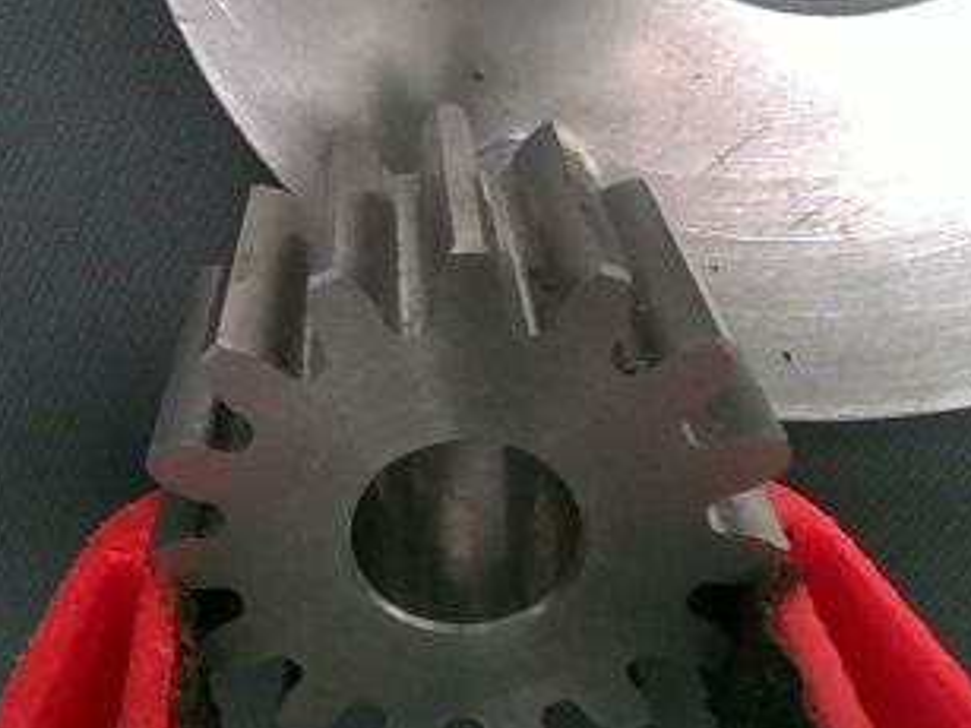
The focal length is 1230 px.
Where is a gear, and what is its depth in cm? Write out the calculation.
Location: (400, 451)
Edge pixels: (210, 587), (711, 310)
Apparent size = sqrt((711 - 210)**2 + (587 - 310)**2) = 572 px
Physical size ~ 3.7 cm
Depth = focal length * physical size / apparent size = 1230 * 3.7 / 572 = 8.0 cm
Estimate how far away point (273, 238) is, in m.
0.092
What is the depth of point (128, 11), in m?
0.130
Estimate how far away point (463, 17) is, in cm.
12.0
